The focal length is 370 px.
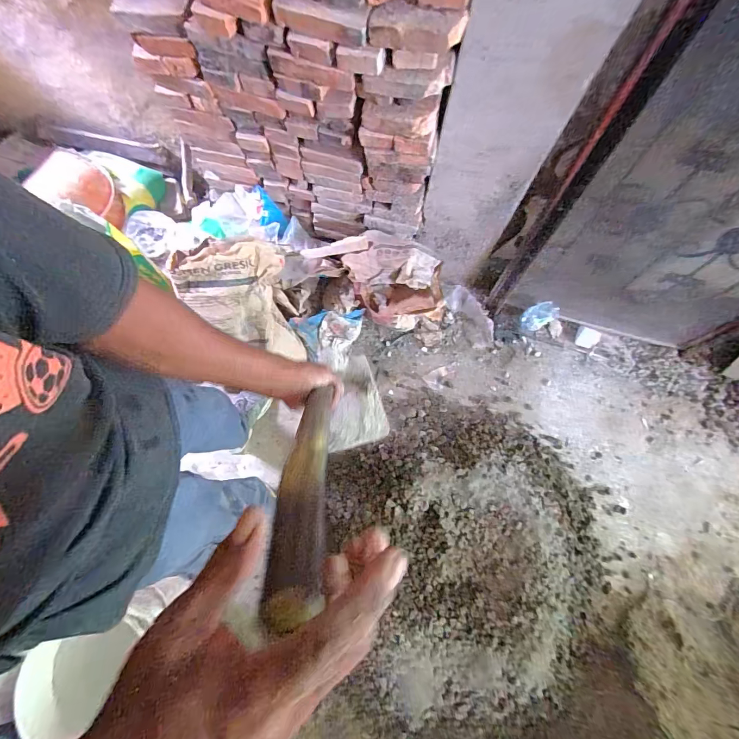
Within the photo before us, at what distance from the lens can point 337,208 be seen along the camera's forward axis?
1.175m

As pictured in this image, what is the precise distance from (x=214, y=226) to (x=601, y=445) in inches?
60.43

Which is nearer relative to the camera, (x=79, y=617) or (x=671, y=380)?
(x=79, y=617)

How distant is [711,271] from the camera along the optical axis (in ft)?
3.495

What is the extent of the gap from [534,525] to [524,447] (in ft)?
0.859

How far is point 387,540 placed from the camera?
1100 mm

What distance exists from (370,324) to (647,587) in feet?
4.133

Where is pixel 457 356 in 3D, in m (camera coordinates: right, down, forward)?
(0.333, -0.048, 1.388)

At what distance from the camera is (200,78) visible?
86.0cm

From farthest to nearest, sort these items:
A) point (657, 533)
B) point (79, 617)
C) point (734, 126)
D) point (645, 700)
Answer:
1. point (657, 533)
2. point (645, 700)
3. point (734, 126)
4. point (79, 617)

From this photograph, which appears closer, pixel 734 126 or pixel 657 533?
pixel 734 126

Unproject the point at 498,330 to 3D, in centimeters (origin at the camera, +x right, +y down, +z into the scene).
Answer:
(49.5, -15.1, 140.4)

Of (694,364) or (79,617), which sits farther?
(694,364)

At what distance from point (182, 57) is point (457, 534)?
4.779 ft

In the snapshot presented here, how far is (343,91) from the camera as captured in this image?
776mm

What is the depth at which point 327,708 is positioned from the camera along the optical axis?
1060mm

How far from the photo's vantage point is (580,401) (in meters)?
1.345

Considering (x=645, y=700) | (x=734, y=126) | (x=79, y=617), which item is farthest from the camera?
(x=645, y=700)

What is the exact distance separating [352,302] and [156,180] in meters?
0.966

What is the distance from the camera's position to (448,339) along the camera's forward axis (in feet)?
4.612

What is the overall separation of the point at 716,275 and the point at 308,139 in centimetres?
122.2

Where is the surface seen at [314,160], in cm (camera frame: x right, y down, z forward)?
(-15.3, -57.9, 101.6)

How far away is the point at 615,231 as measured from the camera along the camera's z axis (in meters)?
1.029
